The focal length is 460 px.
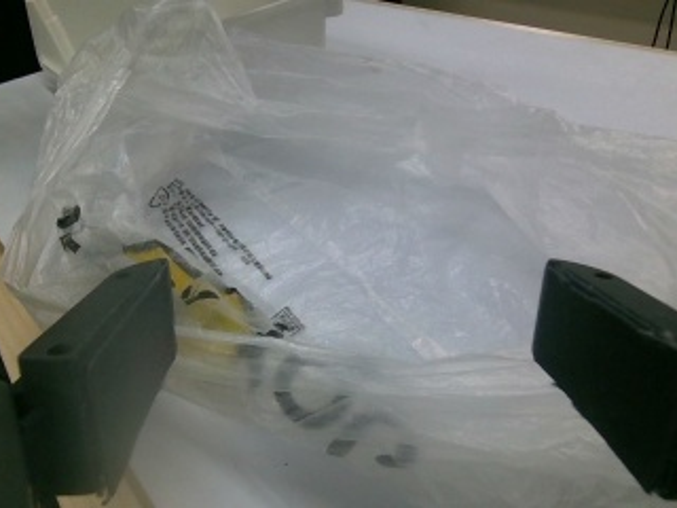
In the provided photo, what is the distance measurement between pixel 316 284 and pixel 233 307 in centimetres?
5.5

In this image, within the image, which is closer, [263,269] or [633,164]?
[263,269]

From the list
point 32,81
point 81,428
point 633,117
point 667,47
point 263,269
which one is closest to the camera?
point 81,428

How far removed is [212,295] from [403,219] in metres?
0.12

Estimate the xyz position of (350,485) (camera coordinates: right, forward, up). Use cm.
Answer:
(0.4, 17.3, -8.7)

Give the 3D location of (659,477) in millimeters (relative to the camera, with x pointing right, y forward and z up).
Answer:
(46, 68, -32)

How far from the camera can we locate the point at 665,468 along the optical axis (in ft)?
0.22

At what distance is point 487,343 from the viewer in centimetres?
20.3

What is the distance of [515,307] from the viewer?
0.717 feet

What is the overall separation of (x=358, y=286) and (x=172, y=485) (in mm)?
119

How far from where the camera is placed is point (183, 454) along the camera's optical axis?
0.18m

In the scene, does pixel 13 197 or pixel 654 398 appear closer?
pixel 654 398

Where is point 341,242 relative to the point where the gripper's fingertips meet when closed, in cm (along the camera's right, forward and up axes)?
(-0.1, 13.9, 1.3)

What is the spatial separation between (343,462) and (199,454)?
0.194 ft

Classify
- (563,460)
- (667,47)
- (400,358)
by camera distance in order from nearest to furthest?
1. (563,460)
2. (400,358)
3. (667,47)

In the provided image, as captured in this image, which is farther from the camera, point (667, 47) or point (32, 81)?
point (667, 47)

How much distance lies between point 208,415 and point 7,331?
0.14 metres

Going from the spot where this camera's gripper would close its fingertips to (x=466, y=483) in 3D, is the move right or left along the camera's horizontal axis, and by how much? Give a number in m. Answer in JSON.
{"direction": "right", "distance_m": 0.044}

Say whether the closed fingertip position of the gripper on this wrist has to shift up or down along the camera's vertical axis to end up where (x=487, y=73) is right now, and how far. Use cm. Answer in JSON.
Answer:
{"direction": "up", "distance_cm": 16.6}

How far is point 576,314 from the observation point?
0.275 ft

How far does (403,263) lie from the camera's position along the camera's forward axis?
0.24 m

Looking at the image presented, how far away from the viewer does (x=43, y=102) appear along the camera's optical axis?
0.45 metres

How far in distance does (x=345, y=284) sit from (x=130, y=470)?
4.91 inches

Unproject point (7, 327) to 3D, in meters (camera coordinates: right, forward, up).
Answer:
(-0.188, 0.249, -0.041)

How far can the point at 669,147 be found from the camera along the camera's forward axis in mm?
308

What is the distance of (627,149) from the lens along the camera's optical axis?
0.31m

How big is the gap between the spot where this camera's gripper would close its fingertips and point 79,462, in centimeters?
6.7
